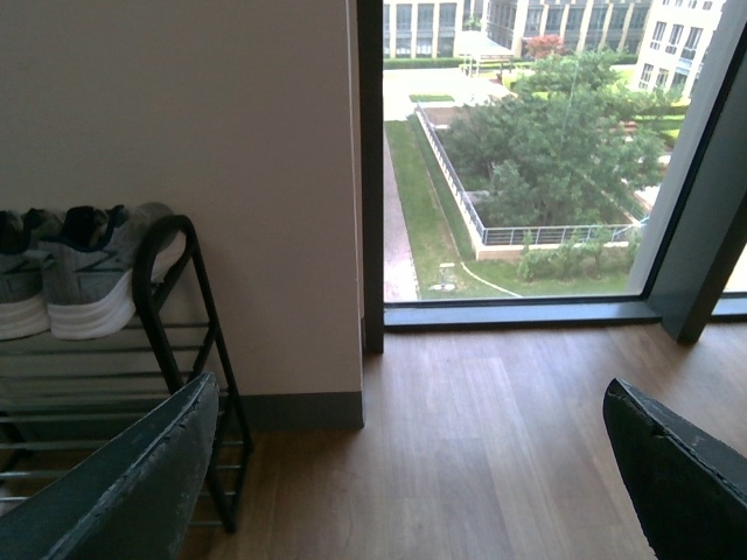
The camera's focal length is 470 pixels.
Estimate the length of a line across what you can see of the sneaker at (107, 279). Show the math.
True size ≈ 14.5 cm
Edge pixels: (104, 211), (110, 332)
Apparent size = sqrt((110 - 104)^2 + (332 - 211)^2) = 121 px
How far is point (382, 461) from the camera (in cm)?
93.5
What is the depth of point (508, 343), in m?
1.23
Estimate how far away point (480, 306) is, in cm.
128.3
